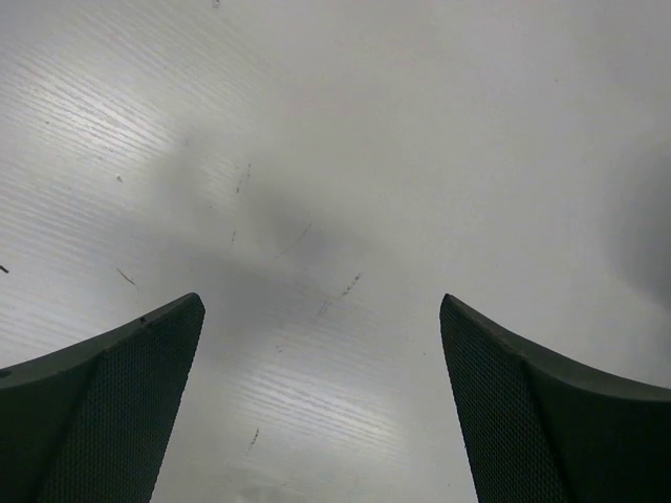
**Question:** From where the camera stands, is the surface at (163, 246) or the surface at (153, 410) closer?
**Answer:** The surface at (153, 410) is closest.

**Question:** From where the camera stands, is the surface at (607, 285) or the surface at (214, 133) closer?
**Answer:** The surface at (214, 133) is closest.

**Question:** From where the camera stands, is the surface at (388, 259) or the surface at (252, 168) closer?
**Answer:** The surface at (252, 168) is closest.

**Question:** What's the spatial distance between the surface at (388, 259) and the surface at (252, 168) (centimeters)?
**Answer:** Approximately 11.7cm.

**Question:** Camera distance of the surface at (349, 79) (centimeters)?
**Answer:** The camera is 26.7cm from the surface at (349, 79).

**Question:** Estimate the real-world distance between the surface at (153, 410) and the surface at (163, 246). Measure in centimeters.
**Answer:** Roughly 15.7cm in a straight line.

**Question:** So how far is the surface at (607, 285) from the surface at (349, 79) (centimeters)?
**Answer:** Best guess: 32.0cm.

